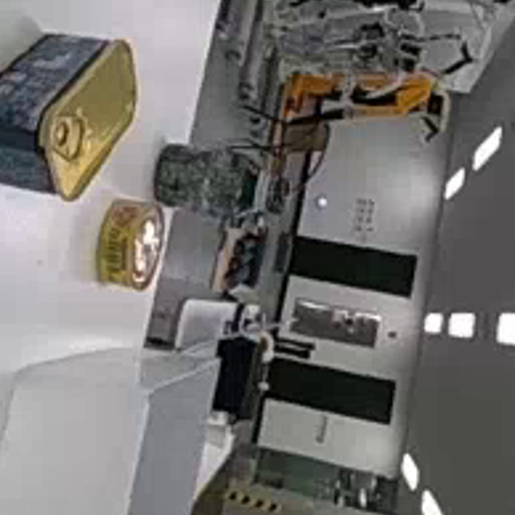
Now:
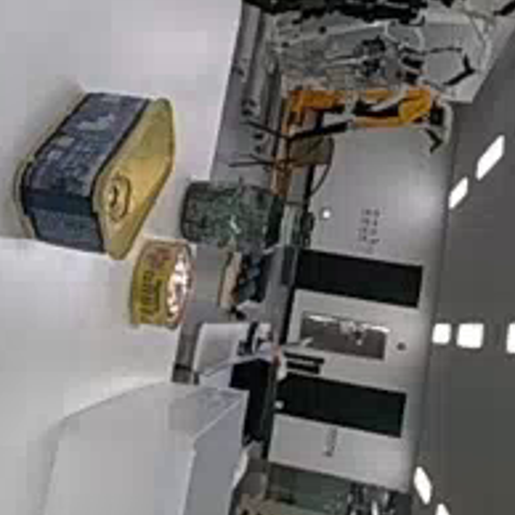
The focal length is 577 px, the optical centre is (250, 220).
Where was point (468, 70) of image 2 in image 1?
[466, 58]
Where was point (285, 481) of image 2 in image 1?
[274, 466]
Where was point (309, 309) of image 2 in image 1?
[302, 295]
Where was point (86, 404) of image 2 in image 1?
[46, 358]
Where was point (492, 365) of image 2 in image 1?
[482, 354]
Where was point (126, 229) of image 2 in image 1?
[79, 171]
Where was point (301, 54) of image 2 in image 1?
[300, 38]
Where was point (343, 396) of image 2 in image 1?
[333, 383]
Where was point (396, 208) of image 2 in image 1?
[392, 197]
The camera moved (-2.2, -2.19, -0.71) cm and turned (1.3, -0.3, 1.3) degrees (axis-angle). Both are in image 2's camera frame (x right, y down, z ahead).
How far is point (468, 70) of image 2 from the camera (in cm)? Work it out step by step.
In image 1: (466, 58)
Lens distortion: small
Without the rotation = (466, 58) rotated by (-1.3, 0.3, -1.3) degrees = (465, 67)
Disparity in x = 465 - 468 = -3 px, too small to triangulate
Depth ≈ 395.5 cm
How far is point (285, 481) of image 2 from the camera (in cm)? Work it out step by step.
In image 1: (274, 466)
Lens distortion: small
Without the rotation = (274, 466) rotated by (-1.3, 0.3, -1.3) degrees = (283, 481)
Disparity in x = 283 - 285 = -2 px, too small to triangulate
Depth ≈ 903.8 cm
